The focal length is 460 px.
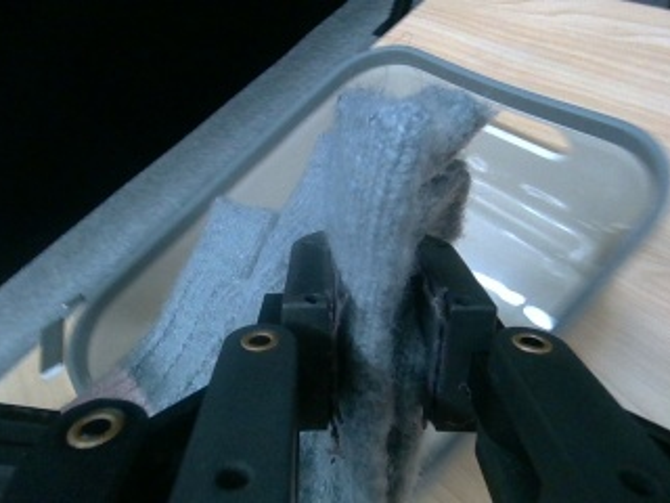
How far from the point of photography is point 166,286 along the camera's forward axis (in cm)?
27.9

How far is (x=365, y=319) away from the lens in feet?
0.29

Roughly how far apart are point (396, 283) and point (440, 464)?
186 millimetres

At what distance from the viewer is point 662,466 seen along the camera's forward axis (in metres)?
0.05

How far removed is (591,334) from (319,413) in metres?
0.21

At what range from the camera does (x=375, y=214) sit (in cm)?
9.1

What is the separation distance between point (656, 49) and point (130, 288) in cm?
38.8

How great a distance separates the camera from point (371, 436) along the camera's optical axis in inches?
3.29

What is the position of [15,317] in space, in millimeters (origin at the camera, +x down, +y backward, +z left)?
(188, -1264, 909)

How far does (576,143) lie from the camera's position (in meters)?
0.22

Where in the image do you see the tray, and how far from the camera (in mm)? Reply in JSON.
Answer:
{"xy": [620, 130], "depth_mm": 199}

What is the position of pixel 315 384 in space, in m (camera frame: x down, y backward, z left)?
(0.023, -0.080, 0.004)

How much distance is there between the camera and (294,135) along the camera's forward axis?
28.8 cm

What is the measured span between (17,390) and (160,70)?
2.858 ft

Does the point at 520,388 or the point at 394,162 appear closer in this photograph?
the point at 520,388

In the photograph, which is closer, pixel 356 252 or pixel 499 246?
pixel 356 252

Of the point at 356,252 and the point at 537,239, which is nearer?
the point at 356,252

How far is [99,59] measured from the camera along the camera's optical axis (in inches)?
37.03
